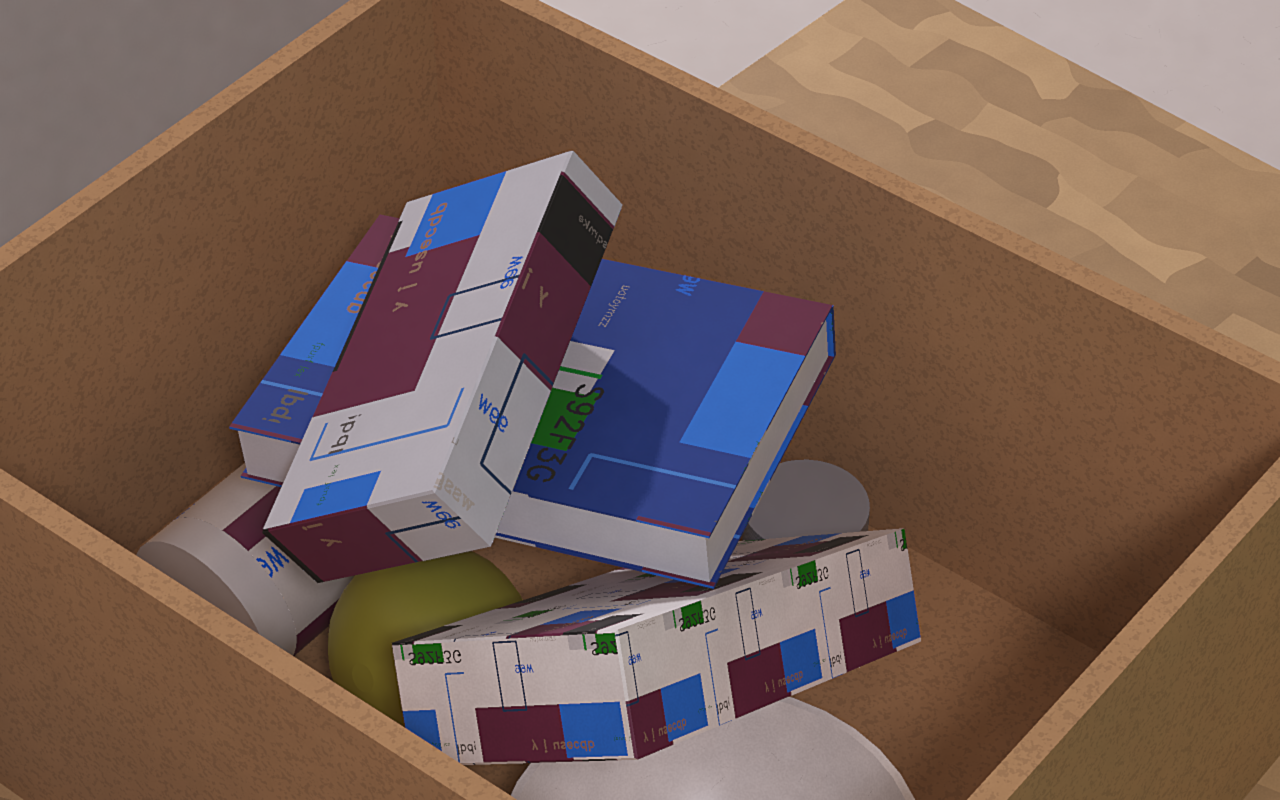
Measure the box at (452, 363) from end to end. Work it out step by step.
Real size: about 15.3 cm
Edges: (361, 573), (542, 160)
Size in pixels = sqrt((542 - 361)^2 + (573 - 160)^2) = 451 px
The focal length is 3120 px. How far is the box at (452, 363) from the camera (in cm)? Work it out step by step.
Depth = focal length * real size / size in pixels = 3120 * 15.3 / 451 = 105.8 cm
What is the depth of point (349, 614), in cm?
108.2
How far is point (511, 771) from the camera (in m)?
1.109
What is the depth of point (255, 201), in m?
1.150
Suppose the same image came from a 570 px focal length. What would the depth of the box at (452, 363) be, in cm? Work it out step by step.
Depth = focal length * real size / size in pixels = 570 * 15.3 / 451 = 19.3 cm
